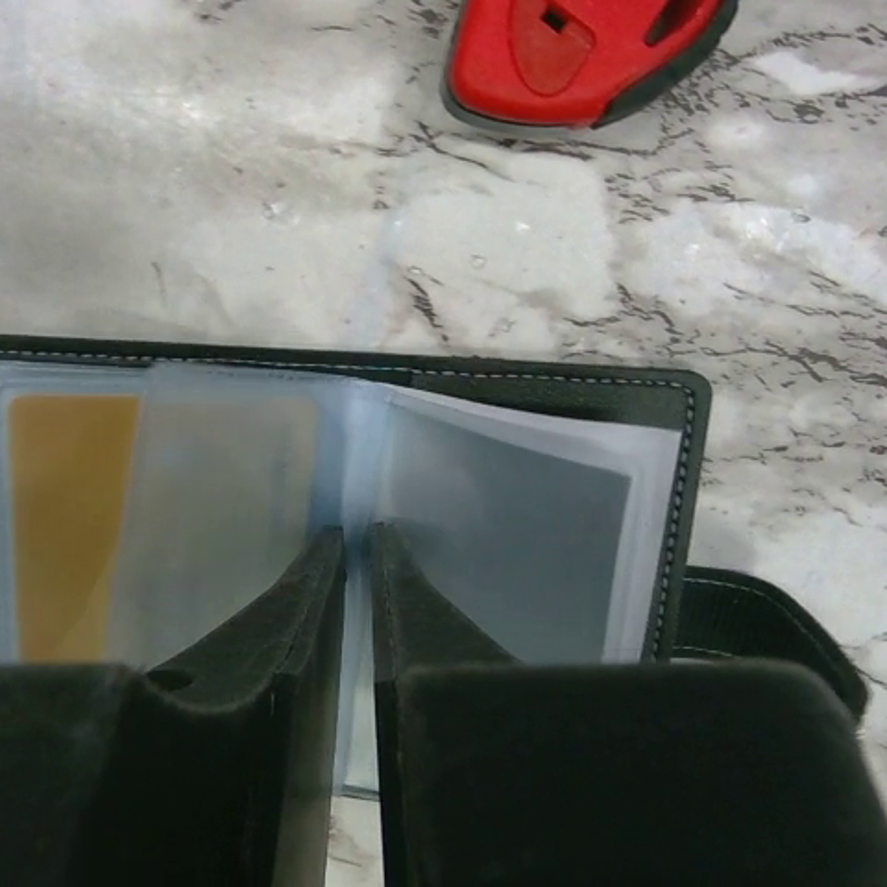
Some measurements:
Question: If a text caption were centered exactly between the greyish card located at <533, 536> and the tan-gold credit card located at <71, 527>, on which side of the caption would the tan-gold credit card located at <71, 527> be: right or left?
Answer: Left.

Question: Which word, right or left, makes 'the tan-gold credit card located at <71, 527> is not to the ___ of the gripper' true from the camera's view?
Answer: Right.

